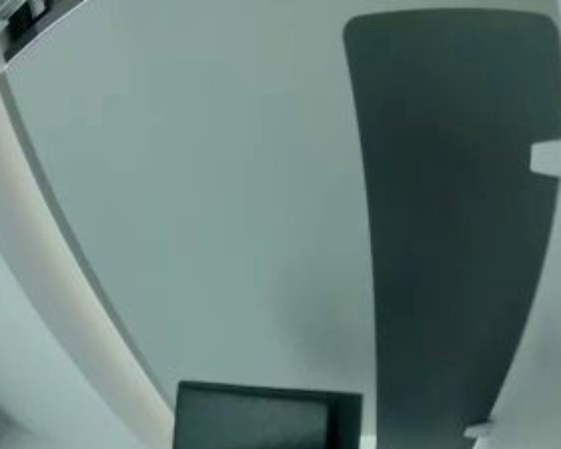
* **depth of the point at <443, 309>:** 38.9 centimetres
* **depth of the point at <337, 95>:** 47.7 centimetres
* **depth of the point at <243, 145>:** 53.0 centimetres
